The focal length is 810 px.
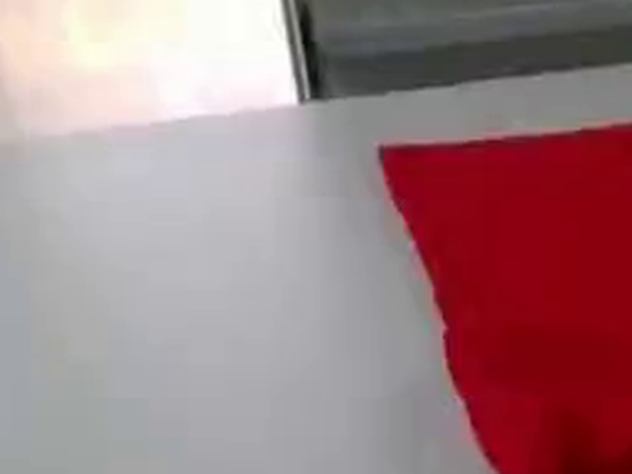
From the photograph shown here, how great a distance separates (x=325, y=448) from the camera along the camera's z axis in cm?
26.7

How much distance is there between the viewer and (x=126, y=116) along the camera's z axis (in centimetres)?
176.8

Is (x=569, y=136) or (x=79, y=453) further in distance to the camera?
(x=569, y=136)

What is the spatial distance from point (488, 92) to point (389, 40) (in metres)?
0.569

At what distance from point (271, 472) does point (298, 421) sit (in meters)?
0.026

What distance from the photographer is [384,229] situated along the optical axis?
41.1cm

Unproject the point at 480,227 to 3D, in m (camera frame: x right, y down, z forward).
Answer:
(0.075, -0.005, 0.366)

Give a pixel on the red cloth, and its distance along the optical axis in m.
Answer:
[564, 450], 0.212 m

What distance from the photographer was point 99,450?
0.287 metres

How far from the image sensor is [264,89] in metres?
1.733

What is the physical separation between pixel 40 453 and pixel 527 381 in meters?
0.164

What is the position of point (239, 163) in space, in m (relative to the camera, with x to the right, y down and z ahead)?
(-0.043, -0.044, 0.523)

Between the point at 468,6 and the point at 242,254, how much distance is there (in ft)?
2.923

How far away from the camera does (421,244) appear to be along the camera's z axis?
1.198 feet

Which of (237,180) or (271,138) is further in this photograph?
(271,138)

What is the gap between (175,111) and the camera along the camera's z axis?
5.758ft

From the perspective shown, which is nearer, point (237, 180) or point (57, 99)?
point (237, 180)

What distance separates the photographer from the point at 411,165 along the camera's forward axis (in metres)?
0.440
